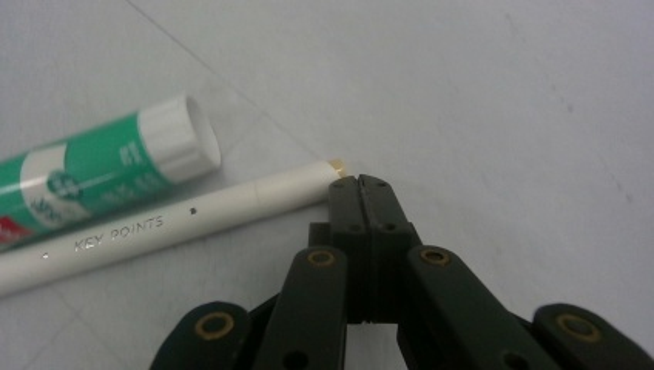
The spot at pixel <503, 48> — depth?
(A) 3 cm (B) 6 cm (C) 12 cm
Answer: (C) 12 cm
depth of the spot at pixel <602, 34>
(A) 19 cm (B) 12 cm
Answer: (B) 12 cm
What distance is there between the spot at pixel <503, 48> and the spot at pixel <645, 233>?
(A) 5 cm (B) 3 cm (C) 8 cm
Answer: (C) 8 cm
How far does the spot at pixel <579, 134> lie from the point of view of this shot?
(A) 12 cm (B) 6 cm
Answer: (A) 12 cm
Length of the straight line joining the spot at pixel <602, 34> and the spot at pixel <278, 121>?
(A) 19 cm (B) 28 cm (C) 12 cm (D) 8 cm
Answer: (C) 12 cm
